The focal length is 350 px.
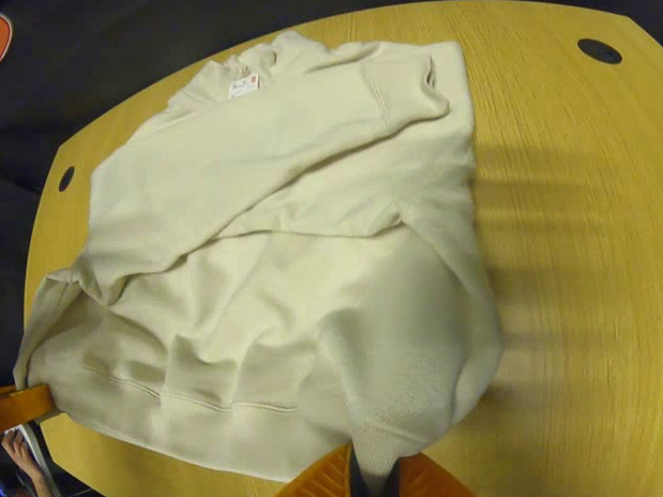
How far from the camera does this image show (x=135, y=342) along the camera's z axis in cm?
29.3

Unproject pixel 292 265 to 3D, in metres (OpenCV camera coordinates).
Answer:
(-0.030, 0.014, 0.265)

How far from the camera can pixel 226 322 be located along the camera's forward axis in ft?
0.875

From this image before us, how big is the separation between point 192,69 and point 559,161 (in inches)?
21.61

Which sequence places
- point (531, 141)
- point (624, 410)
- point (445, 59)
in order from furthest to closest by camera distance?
point (445, 59)
point (531, 141)
point (624, 410)

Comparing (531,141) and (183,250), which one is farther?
(183,250)

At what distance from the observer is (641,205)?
19.5cm

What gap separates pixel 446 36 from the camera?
1.033ft

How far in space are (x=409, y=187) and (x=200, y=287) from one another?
0.199m

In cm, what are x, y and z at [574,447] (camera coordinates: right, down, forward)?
(17.6, 16.2, 16.3)

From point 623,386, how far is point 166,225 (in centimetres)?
44.3

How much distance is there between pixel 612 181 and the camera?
8.26 inches

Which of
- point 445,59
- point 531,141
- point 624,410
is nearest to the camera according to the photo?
point 624,410

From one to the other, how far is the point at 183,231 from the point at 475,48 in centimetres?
37.8

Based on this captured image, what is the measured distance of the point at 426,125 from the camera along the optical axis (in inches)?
10.64

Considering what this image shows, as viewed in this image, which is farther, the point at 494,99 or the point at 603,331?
the point at 494,99

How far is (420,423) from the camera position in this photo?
0.393 ft

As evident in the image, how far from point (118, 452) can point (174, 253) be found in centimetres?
31.2

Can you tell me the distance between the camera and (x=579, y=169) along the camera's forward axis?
22.3cm

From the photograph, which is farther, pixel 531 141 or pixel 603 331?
pixel 531 141

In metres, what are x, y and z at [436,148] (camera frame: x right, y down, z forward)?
(0.082, -0.095, 0.260)

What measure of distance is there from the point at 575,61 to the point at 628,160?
0.159 metres

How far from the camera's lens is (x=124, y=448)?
11.74 inches
